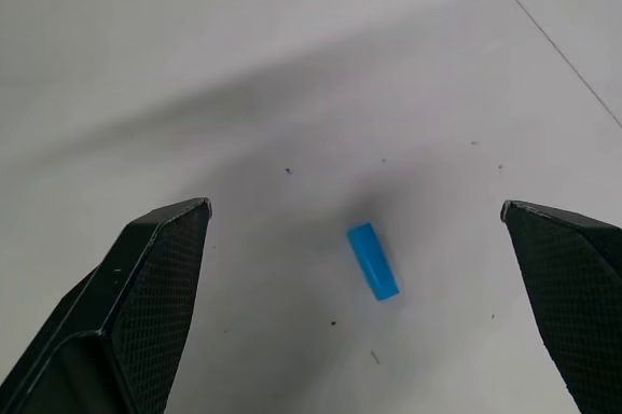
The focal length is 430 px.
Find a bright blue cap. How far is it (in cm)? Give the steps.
Pixel: (364, 243)
Edges: (358, 227), (387, 296)
Size in pixels = sqrt((387 - 358)^2 + (296 - 227)^2) = 75 px
True size ≈ 3.1 cm
Depth = focal length * true size / size in pixels = 430 * 3.1 / 75 = 17.8 cm
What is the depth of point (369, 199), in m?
0.198
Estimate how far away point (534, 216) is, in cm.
9.0
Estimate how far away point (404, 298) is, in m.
0.178
